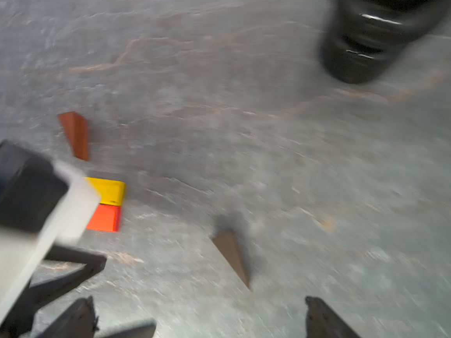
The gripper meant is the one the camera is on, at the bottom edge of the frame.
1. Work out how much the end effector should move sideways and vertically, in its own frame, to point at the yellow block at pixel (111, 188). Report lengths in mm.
It's 108 millimetres left and 85 millimetres down in the gripper's frame.
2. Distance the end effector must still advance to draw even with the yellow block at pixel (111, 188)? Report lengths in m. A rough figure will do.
About 0.23 metres along the axis.
